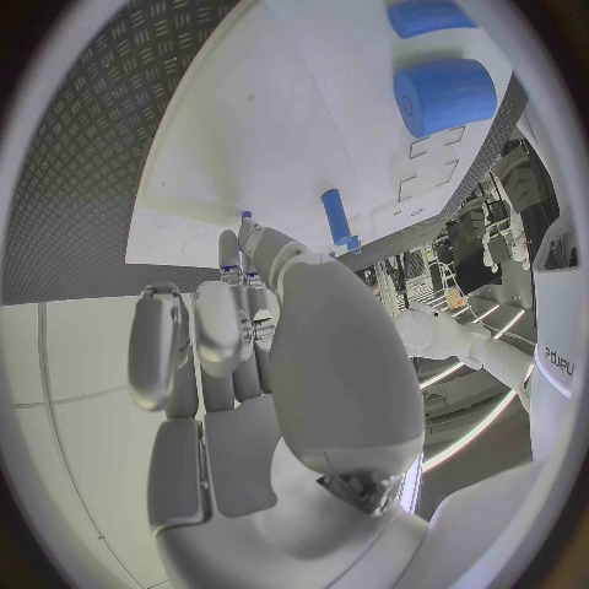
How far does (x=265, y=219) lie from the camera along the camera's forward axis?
6.55 inches

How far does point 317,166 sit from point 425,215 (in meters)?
0.282

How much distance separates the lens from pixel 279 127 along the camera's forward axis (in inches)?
3.10

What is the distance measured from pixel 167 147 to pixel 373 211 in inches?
9.15

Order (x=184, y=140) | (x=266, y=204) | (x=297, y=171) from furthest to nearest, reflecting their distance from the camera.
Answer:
(x=266, y=204) → (x=297, y=171) → (x=184, y=140)

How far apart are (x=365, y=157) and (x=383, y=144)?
1.8 cm

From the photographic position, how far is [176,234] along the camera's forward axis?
0.469 feet

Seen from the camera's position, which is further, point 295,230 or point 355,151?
point 295,230

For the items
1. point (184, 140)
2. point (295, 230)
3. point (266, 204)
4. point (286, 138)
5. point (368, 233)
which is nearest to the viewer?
point (184, 140)

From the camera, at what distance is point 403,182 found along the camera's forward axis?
119 millimetres

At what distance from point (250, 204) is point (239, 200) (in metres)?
0.011

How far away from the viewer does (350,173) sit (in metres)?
0.128

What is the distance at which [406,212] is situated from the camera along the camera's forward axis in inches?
8.49

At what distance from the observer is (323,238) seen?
25.4 cm

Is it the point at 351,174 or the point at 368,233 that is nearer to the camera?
the point at 351,174

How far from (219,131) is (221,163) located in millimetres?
21

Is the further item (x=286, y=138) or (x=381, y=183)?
(x=381, y=183)

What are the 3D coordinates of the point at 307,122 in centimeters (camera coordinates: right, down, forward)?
(1.1, -8.3, 7.8)

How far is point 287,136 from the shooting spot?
0.086 m

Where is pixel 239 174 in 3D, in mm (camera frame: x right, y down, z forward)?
(-35, -69, 105)

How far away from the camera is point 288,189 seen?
5.26 inches

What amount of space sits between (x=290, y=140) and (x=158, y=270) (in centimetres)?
22.2

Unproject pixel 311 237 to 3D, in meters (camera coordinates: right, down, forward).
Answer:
(0.033, -0.067, 0.241)
